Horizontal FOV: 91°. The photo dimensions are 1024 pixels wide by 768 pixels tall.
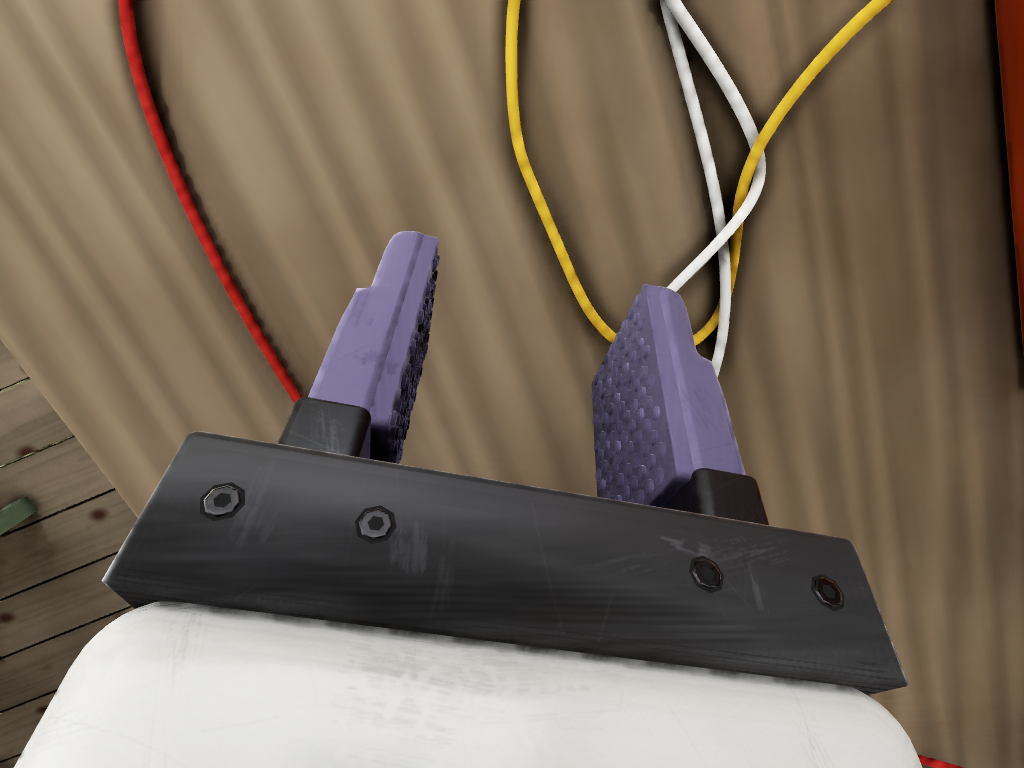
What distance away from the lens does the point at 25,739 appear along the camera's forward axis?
1.322 m

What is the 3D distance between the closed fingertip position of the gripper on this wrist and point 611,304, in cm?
8.8

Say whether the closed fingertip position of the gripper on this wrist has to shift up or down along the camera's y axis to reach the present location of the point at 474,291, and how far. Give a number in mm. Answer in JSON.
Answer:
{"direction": "up", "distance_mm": 20}

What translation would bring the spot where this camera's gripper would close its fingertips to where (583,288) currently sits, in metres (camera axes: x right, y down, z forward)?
(0.026, -0.022, 0.075)

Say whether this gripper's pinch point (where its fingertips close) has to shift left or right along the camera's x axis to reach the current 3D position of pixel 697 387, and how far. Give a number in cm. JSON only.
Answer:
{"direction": "right", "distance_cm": 3.3}

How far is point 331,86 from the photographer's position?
178mm

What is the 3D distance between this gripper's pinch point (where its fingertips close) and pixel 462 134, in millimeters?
95

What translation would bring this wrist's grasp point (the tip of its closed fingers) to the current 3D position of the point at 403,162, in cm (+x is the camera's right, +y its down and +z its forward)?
(-4.3, -6.5, 5.6)

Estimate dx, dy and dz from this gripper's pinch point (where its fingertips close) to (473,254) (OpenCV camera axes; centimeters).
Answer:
(-1.9, -3.4, 6.8)

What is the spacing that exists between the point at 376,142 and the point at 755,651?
18.9cm

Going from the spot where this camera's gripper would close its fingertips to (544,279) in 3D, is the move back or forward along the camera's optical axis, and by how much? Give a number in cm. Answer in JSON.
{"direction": "forward", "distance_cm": 7.3}

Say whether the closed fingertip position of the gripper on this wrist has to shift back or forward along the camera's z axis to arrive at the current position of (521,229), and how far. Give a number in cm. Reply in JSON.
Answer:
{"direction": "forward", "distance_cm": 6.7}

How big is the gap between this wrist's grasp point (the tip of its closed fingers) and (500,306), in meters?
0.077

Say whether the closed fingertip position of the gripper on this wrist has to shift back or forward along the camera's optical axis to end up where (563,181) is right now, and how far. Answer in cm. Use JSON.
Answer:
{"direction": "forward", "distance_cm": 6.2}

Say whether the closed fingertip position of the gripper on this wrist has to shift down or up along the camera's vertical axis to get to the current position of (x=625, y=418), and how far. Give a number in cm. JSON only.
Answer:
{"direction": "down", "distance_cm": 2.4}

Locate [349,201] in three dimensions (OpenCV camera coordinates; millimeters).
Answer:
(-61, -68, 190)

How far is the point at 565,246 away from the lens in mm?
200

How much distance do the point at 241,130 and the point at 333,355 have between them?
0.144 m

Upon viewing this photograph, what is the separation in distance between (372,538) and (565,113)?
175 millimetres

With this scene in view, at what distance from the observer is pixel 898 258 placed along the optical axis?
21.0cm
